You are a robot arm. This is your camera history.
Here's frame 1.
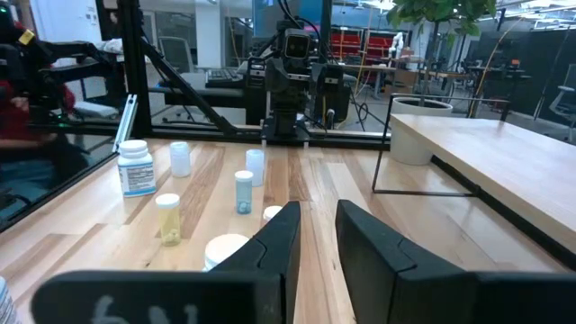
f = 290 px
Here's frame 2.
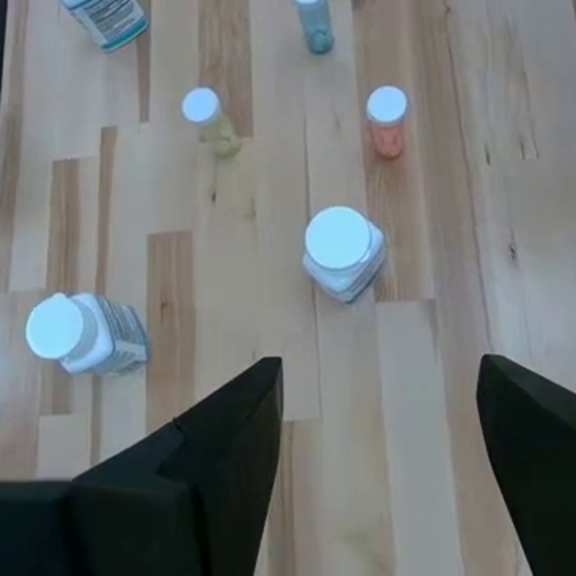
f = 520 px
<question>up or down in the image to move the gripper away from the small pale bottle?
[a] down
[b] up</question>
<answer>a</answer>
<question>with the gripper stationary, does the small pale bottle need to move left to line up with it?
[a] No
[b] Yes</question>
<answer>a</answer>
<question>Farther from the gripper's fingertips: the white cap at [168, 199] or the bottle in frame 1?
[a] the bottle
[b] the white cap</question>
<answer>a</answer>
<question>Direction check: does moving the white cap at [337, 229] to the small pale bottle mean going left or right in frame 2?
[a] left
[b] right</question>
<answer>a</answer>
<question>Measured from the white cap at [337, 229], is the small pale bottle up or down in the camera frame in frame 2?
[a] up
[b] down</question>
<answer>a</answer>
